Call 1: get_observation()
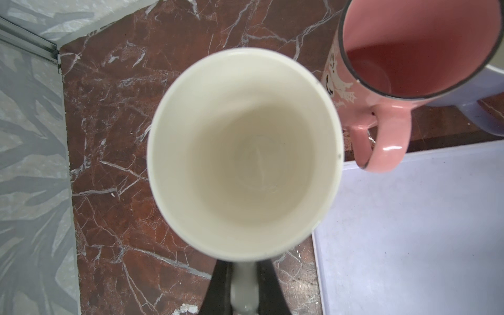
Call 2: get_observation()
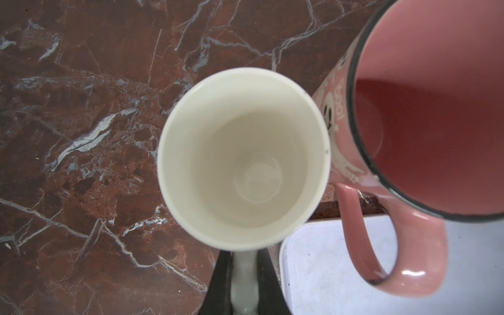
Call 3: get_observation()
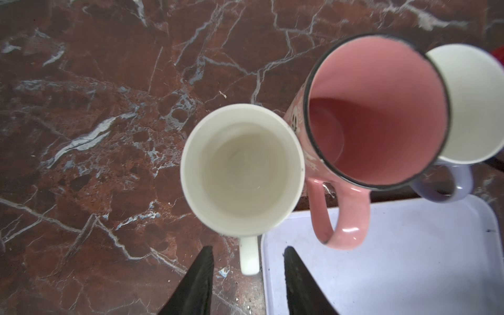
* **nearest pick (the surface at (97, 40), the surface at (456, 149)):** the surface at (456, 149)
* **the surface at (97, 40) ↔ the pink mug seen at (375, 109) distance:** 33.2cm
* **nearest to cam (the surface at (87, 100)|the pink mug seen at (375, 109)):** the pink mug seen at (375, 109)
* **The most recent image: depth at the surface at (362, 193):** 10.8cm
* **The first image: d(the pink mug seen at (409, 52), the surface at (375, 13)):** 5.4cm
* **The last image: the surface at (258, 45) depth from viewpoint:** 22.8cm
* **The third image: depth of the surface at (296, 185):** 11.8cm
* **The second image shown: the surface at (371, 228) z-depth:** 17.4cm
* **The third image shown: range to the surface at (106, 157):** 21.9cm
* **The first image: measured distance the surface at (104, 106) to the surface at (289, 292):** 41.4cm
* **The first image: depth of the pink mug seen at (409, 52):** 16.8cm
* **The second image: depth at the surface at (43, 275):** 20.8cm
